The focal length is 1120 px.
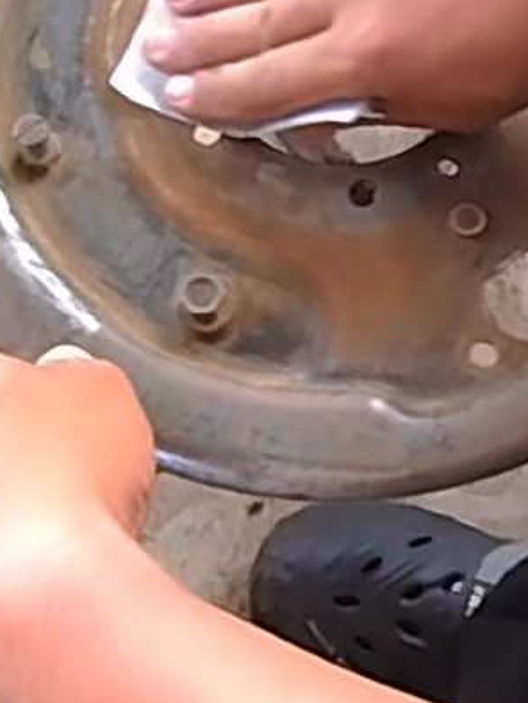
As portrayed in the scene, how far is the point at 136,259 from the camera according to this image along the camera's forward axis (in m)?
0.37

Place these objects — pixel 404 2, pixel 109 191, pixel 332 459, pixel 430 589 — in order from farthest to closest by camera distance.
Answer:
pixel 430 589, pixel 109 191, pixel 332 459, pixel 404 2

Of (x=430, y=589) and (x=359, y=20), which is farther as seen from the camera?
(x=430, y=589)

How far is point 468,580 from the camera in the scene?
0.62m

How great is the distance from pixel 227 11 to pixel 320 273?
0.302 feet

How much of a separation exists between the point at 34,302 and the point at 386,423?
116 mm

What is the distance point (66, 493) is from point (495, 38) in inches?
6.75

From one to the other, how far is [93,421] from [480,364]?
13.8cm

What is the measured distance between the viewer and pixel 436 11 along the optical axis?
30.7 cm

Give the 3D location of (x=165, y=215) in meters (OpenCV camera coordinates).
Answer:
(-0.033, -0.046, 0.374)

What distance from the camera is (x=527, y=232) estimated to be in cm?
36.3

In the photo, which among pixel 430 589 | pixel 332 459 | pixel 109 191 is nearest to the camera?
pixel 332 459

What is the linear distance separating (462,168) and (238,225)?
3.05 inches

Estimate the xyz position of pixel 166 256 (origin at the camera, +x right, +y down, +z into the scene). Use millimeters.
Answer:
(-32, -32, 373)

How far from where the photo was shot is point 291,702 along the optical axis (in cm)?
22.3

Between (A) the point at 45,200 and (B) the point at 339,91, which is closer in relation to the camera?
(B) the point at 339,91

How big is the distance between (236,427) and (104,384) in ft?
0.23

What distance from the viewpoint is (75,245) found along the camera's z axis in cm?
37.7

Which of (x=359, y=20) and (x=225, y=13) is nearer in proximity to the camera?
(x=359, y=20)

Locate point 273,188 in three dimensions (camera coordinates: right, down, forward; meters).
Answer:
(0.003, -0.054, 0.371)

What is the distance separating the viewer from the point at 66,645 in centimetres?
21.9

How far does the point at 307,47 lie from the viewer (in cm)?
33.8

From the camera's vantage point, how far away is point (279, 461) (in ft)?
1.12
